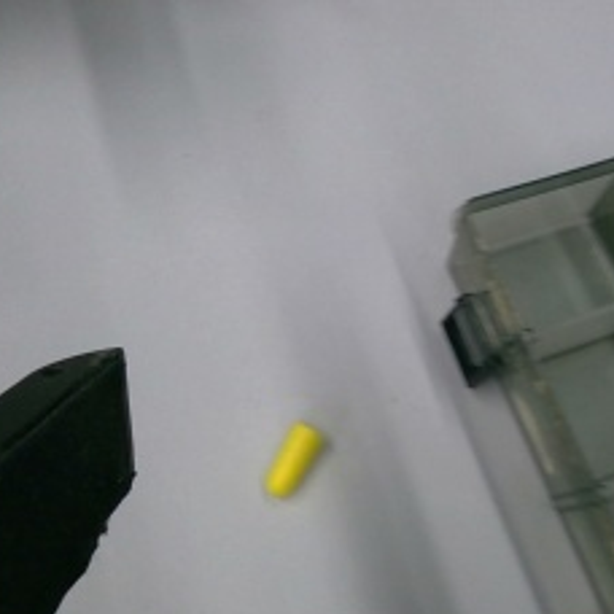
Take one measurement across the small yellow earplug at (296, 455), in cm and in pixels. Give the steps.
Actual size: about 2.5 cm
Endpoints: (276, 497), (311, 427)
Apparent size = sqrt((311 - 276)^2 + (497 - 427)^2) = 78 px
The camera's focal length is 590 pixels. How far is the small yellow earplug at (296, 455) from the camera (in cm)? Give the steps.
Distance = focal length * actual size / apparent size = 590 * 2.5 / 78 = 18.9 cm
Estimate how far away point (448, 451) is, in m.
0.20
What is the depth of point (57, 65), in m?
0.26
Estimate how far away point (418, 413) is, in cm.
20.9
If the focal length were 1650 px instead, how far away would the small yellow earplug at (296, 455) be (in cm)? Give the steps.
Distance = focal length * actual size / apparent size = 1650 * 2.5 / 78 = 52.9 cm
